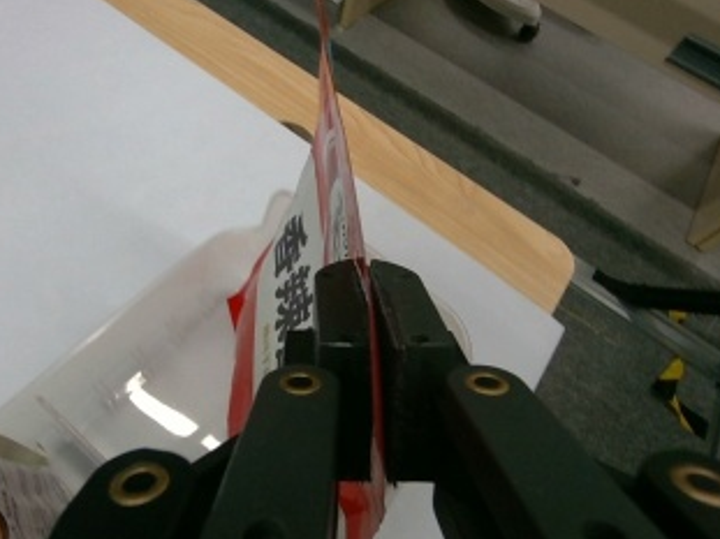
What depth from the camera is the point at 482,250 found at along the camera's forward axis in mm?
402

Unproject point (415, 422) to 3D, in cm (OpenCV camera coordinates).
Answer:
(0.8, 2.4, 7.8)

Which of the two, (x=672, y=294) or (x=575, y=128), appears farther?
(x=575, y=128)

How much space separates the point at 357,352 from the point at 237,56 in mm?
441

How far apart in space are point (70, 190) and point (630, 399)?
1.163 m

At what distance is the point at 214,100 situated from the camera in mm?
389

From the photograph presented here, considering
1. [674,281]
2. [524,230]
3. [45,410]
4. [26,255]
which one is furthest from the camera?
[674,281]

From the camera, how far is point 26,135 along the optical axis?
33.0 centimetres

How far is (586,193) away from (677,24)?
42.1cm

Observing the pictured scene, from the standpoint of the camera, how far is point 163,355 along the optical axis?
0.908 ft

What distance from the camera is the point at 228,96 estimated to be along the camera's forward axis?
1.297 ft

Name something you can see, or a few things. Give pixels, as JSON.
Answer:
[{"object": "packet", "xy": [334, 190]}]

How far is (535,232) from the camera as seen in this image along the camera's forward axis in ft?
1.401

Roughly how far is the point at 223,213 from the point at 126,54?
6.99 inches

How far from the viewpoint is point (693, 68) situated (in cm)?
112.4

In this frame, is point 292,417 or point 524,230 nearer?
point 292,417

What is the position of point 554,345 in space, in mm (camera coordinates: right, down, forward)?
(131, 52, 352)

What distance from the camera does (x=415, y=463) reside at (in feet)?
0.263
